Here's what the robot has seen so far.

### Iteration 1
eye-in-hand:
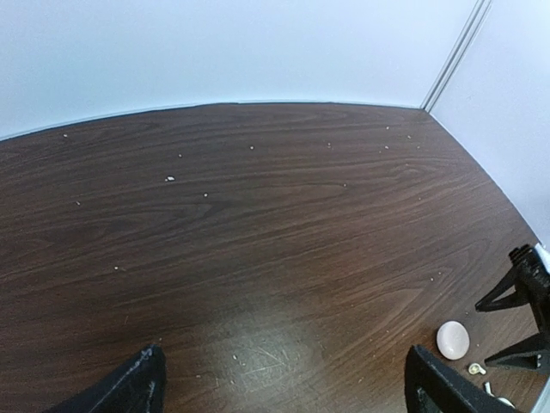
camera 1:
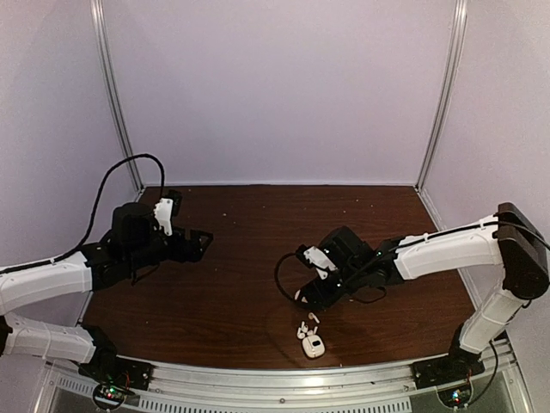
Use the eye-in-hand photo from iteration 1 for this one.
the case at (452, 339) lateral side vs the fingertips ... right

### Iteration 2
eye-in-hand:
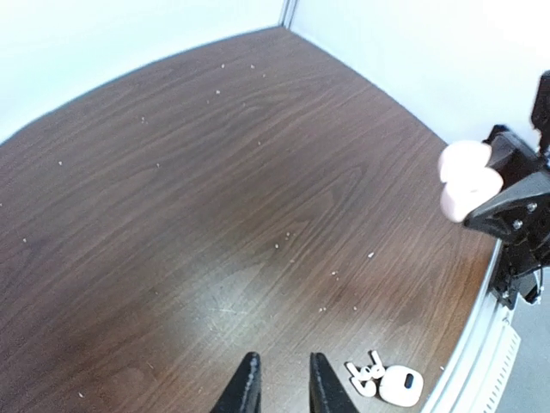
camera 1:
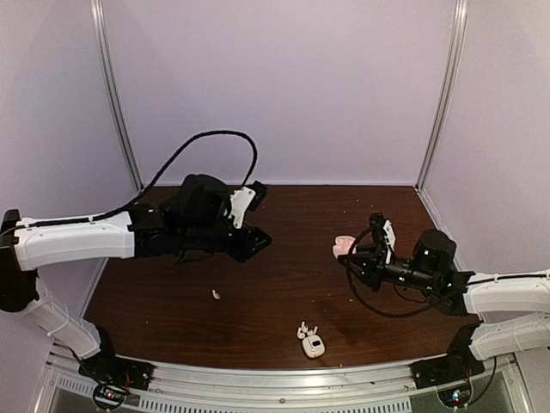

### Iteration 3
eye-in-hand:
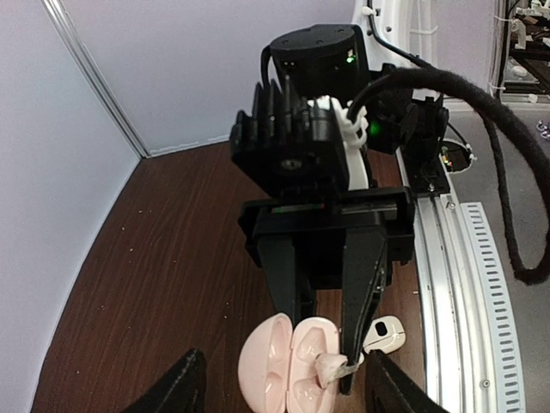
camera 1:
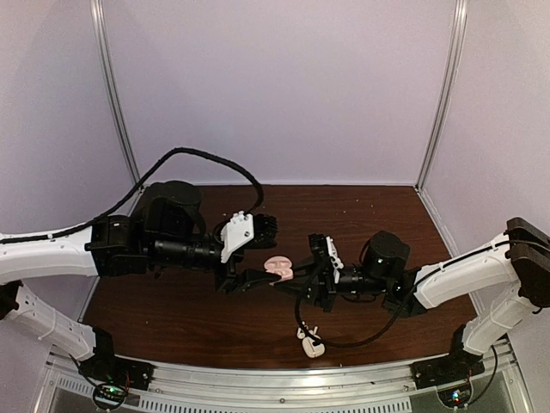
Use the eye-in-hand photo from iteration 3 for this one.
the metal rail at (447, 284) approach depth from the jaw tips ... 21 cm
